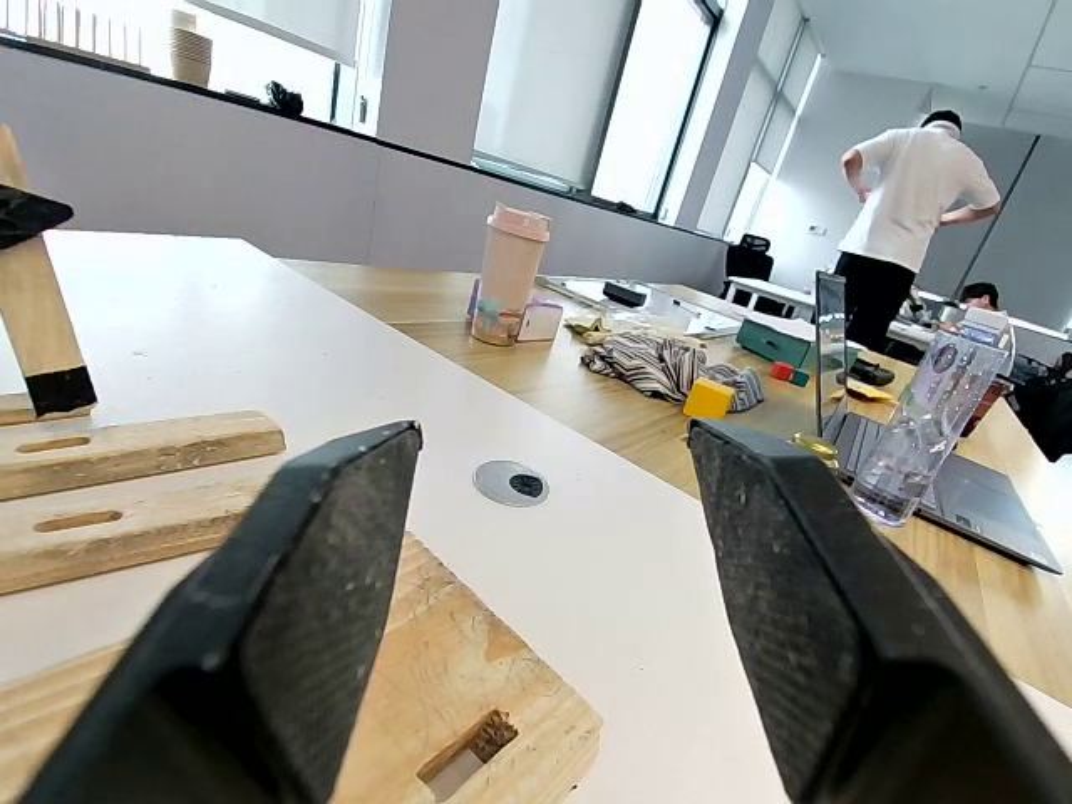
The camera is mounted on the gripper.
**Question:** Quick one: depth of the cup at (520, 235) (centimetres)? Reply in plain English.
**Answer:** The distance from the camera to the cup at (520, 235) is 67.7 centimetres.

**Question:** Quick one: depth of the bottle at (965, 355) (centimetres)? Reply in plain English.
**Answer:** The distance from the camera to the bottle at (965, 355) is 48.2 centimetres.

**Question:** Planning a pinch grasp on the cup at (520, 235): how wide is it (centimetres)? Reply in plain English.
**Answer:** Edge to edge, the cup at (520, 235) spans 7.0 centimetres.

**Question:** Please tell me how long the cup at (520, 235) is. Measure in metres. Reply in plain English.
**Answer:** The overall length of the cup at (520, 235) works out to 0.183 metres.

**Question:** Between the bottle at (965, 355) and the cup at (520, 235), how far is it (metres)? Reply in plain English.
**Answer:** The straight-line distance between the cup at (520, 235) and the bottle at (965, 355) is 0.509 metres.

